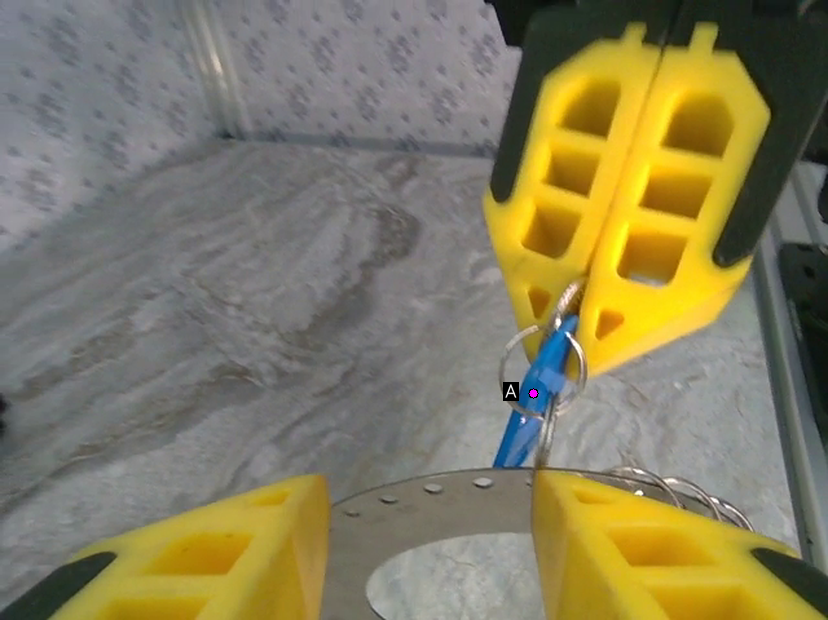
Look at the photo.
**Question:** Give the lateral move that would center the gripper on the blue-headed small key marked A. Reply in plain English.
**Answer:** 2 centimetres to the right.

